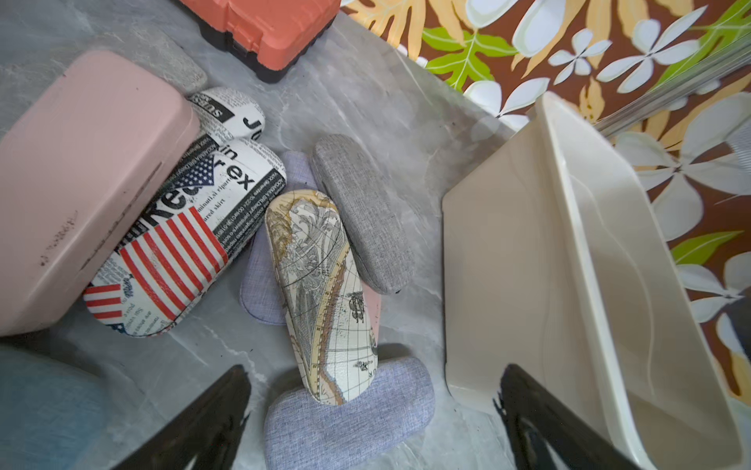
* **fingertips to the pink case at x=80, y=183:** 16.9 cm to the left; 4.3 cm up; 8.5 cm forward.
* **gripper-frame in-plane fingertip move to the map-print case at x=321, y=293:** 3.9 cm to the left; 4.0 cm down.
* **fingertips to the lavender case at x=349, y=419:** 2.0 cm to the left; 13.5 cm down; 6.4 cm forward.
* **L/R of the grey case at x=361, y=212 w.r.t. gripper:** Left.
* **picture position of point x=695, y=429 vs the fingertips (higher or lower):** Lower.
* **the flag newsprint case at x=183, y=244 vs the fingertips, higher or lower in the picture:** Higher.
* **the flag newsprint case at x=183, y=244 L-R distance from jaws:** 13.3 cm to the left.
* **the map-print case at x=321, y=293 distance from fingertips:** 11.0 cm.
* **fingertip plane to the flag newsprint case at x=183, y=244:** 9.9 cm.
